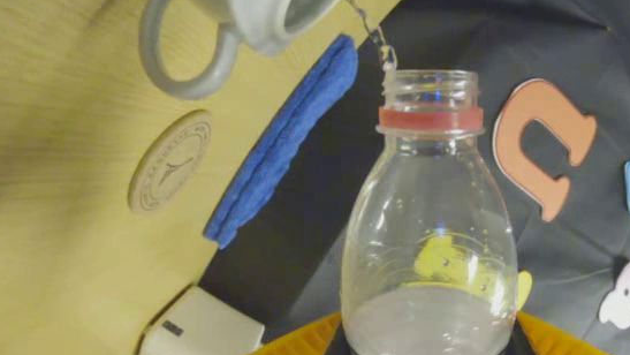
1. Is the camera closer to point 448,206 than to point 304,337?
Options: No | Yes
Yes
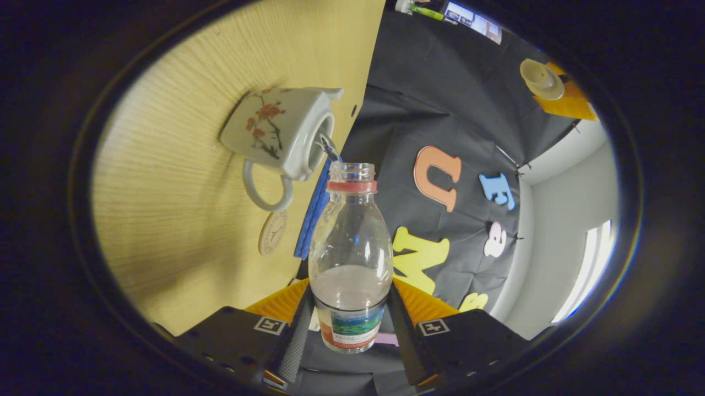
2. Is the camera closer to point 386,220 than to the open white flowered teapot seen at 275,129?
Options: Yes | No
No
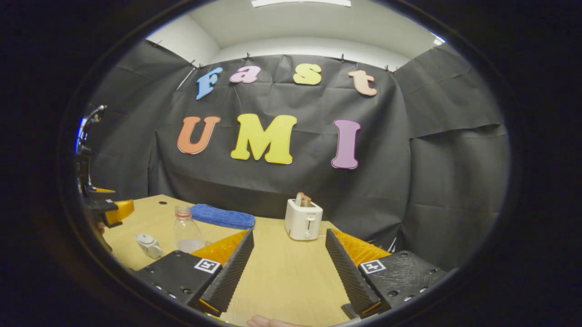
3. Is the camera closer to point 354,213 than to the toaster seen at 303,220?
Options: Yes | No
No
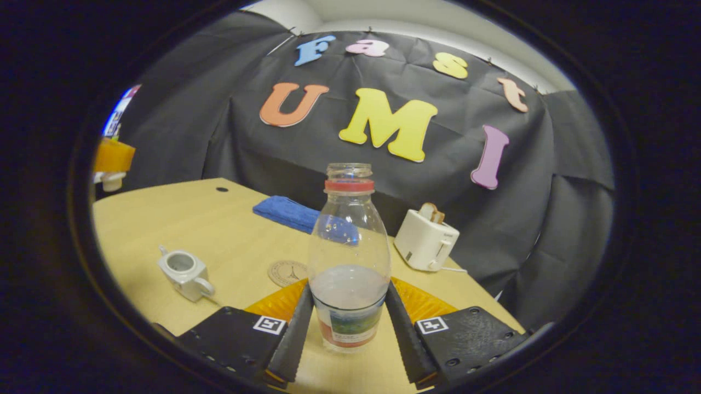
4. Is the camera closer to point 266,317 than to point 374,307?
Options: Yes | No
Yes
